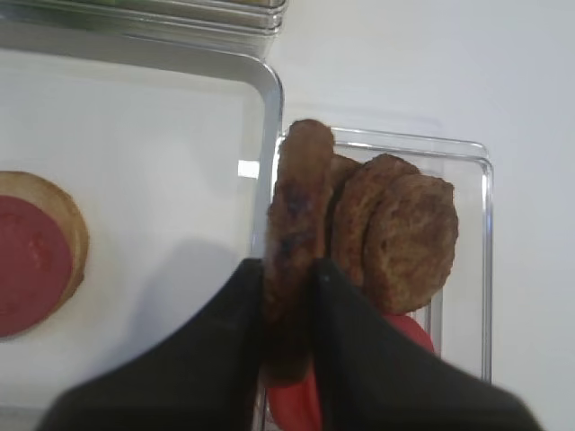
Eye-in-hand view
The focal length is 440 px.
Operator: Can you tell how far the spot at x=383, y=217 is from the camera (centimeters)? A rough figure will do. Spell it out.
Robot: Twenty-four centimetres
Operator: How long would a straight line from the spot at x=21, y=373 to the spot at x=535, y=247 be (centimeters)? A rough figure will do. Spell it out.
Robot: Thirty-six centimetres
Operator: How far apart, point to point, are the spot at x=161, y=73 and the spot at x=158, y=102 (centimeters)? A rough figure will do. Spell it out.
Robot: Two centimetres
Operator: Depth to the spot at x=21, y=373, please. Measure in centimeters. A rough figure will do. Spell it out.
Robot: Twenty-seven centimetres
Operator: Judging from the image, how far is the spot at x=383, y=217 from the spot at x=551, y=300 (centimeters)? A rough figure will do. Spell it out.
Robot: Seventeen centimetres
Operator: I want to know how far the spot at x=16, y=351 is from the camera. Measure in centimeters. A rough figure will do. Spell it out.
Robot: Twenty-seven centimetres
